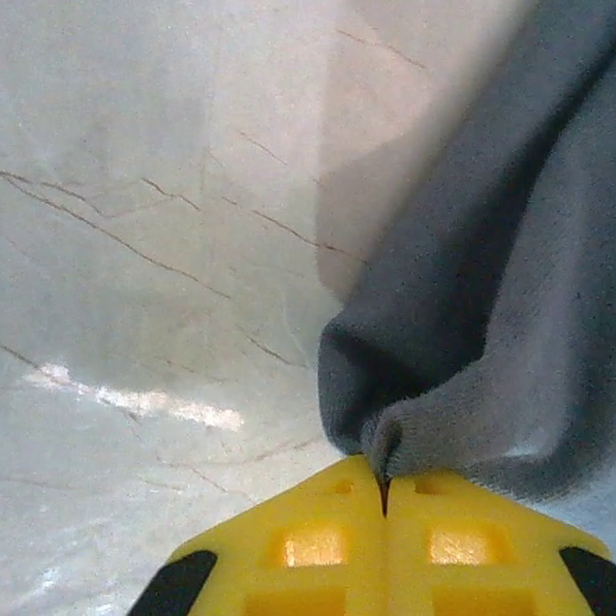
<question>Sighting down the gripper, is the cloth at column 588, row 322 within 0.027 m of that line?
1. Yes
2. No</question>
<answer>2.</answer>
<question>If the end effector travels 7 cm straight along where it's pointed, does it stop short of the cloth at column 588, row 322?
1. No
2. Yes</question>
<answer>1.</answer>
